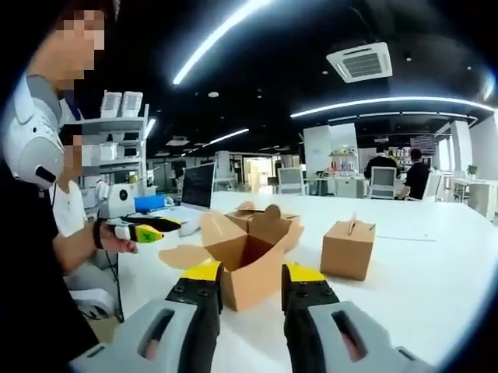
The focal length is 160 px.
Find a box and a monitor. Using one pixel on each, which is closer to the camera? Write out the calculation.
Box: at (348, 242), depth ≈ 23.7 cm
Monitor: at (199, 176), depth ≈ 86.9 cm
Comparison: 23.7 < 86.9
Closer: box
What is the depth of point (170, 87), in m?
2.444
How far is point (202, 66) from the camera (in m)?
2.037
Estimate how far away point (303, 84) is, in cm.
263.7
